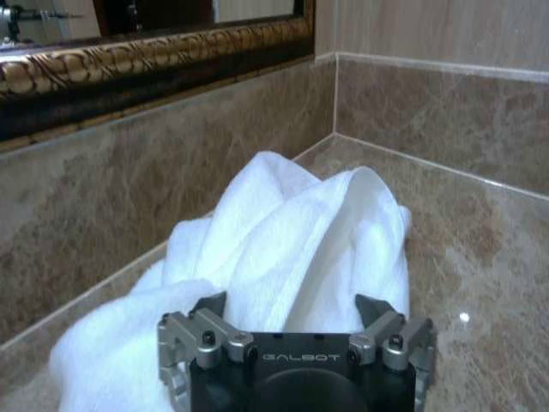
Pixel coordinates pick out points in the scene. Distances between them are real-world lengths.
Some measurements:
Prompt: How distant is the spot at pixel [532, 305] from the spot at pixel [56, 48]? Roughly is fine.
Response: Estimated: 458 mm.

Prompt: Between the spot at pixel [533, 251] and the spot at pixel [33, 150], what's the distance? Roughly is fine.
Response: Just about 512 mm.

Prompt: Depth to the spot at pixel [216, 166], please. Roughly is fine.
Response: The camera is 376 mm from the spot at pixel [216, 166].

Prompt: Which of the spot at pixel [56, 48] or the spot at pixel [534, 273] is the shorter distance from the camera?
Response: The spot at pixel [56, 48] is nearer the lens.

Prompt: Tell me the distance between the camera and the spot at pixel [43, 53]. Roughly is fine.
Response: 218 mm, roughly.

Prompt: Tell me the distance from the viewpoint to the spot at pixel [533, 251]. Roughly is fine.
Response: Roughly 320 mm from the viewpoint.

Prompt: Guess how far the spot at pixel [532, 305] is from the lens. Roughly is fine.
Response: 267 mm.

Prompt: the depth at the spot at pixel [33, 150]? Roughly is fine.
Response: Looks like 233 mm.

